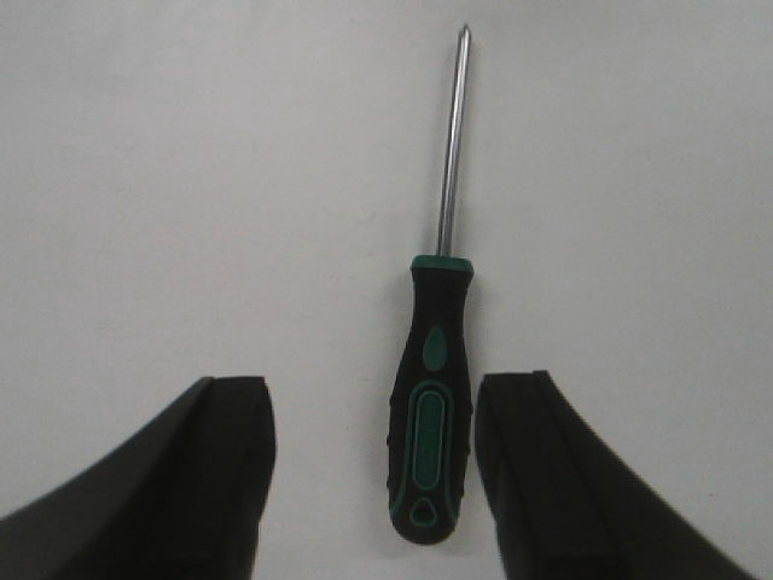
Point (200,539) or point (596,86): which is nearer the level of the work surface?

point (596,86)

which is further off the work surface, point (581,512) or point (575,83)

point (581,512)

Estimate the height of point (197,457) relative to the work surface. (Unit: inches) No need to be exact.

~7 in

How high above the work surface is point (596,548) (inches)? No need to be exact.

~7 in

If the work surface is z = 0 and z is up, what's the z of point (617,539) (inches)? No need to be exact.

~7 in

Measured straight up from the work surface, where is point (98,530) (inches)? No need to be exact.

~8 in

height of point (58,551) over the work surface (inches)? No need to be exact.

~8 in

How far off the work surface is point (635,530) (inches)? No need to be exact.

~7 in

